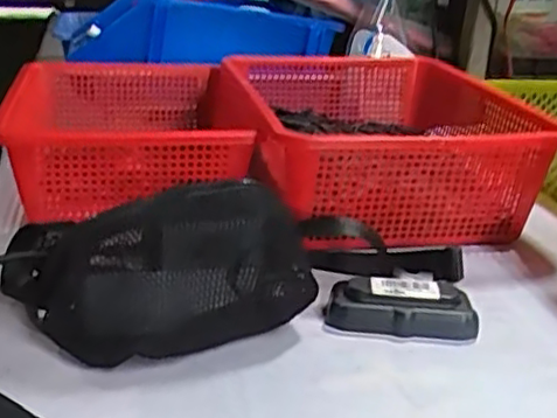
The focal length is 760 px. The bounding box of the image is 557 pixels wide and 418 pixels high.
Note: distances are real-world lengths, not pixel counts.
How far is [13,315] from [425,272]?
0.319 metres

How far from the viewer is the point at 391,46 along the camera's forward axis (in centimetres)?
99.2

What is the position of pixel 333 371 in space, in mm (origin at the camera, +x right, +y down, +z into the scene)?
(37, 109, 512)

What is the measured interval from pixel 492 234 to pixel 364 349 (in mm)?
254

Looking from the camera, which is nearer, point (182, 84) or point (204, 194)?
point (204, 194)

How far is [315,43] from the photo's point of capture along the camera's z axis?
1.033 metres

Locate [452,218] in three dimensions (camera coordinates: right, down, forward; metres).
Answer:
(0.162, 0.009, 0.714)

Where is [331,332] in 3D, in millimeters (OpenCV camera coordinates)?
(38, 90, 556)

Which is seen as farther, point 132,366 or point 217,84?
point 217,84

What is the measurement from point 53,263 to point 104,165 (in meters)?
0.156

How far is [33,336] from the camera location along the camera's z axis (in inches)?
20.58

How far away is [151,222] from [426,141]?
0.892 feet

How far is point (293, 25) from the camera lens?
1.013m

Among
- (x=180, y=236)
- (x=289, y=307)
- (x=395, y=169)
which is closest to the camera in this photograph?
(x=180, y=236)

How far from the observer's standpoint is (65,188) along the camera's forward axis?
668mm

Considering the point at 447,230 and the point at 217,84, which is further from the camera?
the point at 217,84

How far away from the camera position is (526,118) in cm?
80.1

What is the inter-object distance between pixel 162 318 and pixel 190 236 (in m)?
0.063

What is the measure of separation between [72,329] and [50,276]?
4.1 cm

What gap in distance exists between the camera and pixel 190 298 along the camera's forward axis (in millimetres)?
502

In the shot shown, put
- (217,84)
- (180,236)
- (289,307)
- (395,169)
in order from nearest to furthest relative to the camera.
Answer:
(180,236), (289,307), (395,169), (217,84)

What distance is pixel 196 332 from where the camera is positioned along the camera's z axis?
510 millimetres

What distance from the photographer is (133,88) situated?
35.97 inches
